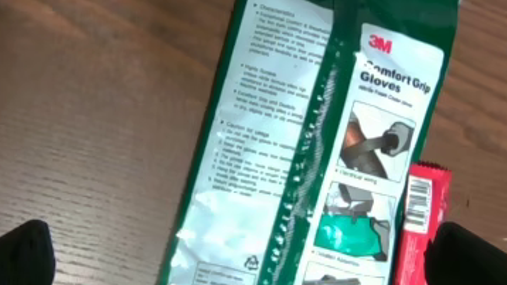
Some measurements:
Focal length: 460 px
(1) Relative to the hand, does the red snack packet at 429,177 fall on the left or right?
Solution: right
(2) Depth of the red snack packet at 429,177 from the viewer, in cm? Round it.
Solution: 29
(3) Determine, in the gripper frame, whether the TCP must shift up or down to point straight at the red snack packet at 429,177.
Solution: down
